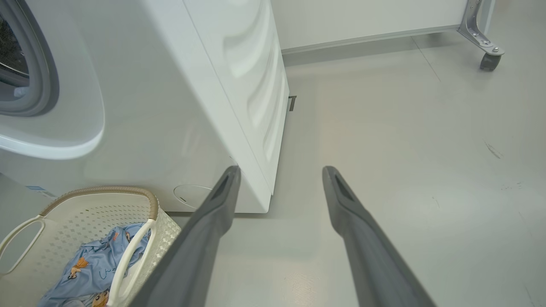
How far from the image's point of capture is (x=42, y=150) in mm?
357

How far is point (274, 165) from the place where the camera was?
1.651 feet

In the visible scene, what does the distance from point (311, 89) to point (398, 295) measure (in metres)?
0.819

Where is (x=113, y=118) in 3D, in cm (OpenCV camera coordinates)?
(-20.2, -6.6, 26.2)

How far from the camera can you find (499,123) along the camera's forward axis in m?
0.481

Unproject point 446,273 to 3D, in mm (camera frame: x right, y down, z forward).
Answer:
(278, 164, 322)

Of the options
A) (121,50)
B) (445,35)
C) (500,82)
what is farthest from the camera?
(445,35)

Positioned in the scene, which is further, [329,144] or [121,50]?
[329,144]

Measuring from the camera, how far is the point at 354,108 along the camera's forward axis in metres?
0.650

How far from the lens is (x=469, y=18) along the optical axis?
0.669m

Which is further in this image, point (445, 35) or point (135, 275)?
point (445, 35)

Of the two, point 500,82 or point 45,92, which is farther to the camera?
point 500,82

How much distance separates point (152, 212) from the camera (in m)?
0.334

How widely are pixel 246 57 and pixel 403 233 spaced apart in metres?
0.421

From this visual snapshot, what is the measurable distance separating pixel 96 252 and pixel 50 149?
22.8 cm

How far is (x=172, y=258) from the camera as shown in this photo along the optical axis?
6.3 cm

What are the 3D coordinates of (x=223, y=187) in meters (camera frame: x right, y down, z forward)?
(-0.022, 0.008, 0.096)

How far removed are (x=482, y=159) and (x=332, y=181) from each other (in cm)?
53.6

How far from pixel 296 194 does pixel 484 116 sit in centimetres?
51.8

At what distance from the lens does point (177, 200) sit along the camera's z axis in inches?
17.01

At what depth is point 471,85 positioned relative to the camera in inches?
23.31

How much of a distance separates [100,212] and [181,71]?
441mm

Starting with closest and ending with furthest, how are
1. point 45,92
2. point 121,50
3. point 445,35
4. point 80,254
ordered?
1. point 121,50
2. point 45,92
3. point 80,254
4. point 445,35
